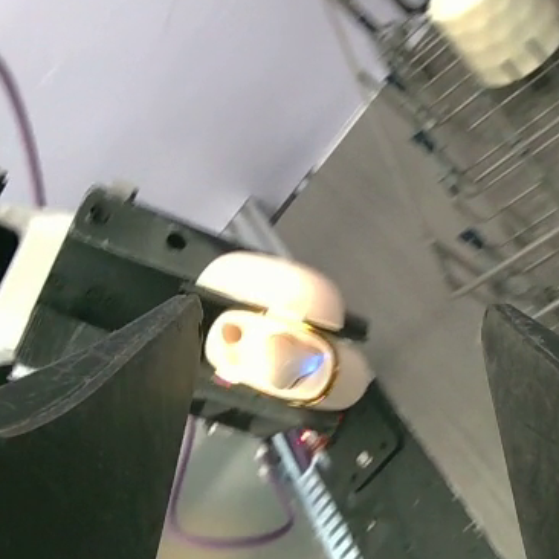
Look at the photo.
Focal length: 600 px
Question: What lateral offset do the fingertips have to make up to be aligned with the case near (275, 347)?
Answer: Around 1.9 cm to the left.

